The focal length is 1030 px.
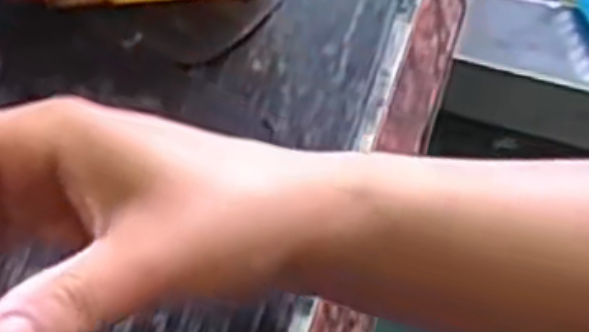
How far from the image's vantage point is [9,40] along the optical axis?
421 millimetres

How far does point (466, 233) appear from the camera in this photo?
32.6 cm

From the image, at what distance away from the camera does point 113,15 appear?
0.425 meters

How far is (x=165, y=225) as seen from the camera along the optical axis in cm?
27.5

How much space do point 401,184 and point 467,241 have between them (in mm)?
26

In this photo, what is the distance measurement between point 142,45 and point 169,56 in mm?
12

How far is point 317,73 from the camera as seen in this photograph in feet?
1.393

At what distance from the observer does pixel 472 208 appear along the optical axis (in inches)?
12.95

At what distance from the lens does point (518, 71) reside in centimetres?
109.1

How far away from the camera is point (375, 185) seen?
12.44 inches

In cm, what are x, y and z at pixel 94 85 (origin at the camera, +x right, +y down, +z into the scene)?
(-8.1, -3.2, 41.0)

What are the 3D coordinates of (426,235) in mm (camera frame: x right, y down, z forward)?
(39, 20, 319)

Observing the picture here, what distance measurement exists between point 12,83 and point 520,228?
0.671 ft

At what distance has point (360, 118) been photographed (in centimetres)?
41.6

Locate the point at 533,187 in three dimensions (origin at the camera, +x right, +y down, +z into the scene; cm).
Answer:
(7.8, 0.6, 35.4)

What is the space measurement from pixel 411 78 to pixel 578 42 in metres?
0.703
